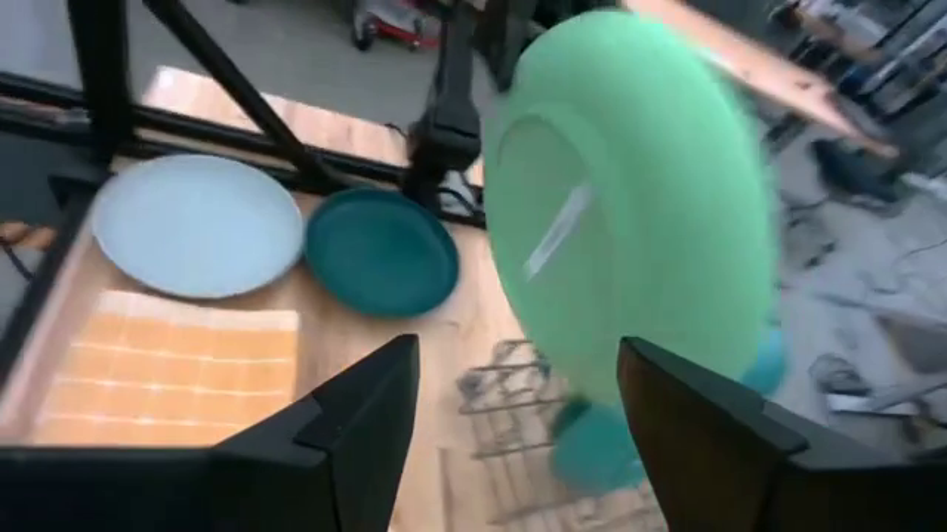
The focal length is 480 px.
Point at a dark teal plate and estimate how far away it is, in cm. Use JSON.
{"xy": [379, 246], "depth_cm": 61.3}
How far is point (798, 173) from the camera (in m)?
3.482
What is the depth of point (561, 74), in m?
0.266
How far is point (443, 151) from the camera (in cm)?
59.1
